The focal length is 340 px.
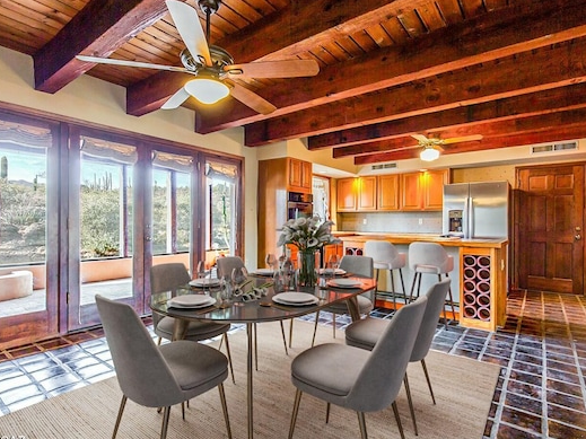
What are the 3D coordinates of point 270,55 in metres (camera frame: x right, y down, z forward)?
(-0.17, -1.18, 2.46)

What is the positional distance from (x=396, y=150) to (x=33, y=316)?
5.53m

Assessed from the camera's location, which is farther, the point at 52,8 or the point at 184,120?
the point at 184,120

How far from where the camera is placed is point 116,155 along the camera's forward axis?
3.77m

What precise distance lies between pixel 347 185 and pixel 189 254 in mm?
4101

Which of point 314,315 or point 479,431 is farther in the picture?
point 314,315

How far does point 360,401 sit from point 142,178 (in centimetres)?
354

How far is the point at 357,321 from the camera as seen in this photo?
7.85 ft

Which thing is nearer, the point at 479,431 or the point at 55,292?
the point at 479,431

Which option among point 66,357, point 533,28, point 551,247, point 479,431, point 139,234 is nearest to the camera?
point 479,431

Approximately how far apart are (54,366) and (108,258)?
132cm

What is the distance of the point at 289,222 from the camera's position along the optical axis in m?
2.32

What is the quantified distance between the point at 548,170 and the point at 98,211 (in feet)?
22.1

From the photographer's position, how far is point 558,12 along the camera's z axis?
84.6 inches

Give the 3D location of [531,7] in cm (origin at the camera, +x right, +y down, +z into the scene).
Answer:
(155, -138, 223)

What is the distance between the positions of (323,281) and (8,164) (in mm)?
3026

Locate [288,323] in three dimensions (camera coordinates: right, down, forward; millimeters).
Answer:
(-55, 1216, 3905)

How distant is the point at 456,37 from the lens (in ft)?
8.22

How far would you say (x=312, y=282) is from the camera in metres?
2.38

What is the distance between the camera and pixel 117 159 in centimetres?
378

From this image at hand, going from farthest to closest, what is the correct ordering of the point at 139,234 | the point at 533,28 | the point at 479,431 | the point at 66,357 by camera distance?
the point at 139,234 → the point at 66,357 → the point at 533,28 → the point at 479,431

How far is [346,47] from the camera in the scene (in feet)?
9.59

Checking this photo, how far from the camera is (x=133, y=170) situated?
3940mm
